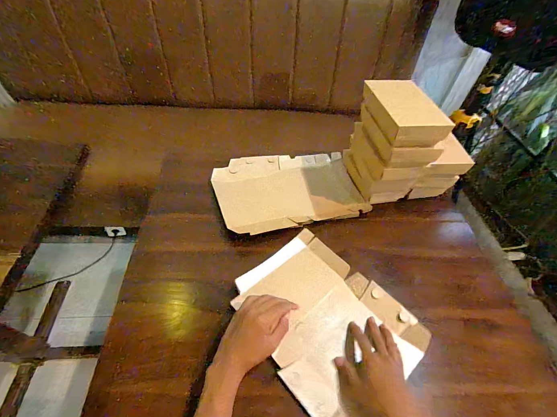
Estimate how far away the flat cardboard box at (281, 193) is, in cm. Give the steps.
Edge pixels: (217, 201), (350, 178)
Real size ≈ 34.3 cm
Size in the image = sqrt((350 - 217)^2 + (201 - 178)^2) = 135 px
Focal length ≈ 280 px
Distance from the camera = focal length * real size / size in the image = 280 * 34.3 / 135 = 71.1 cm
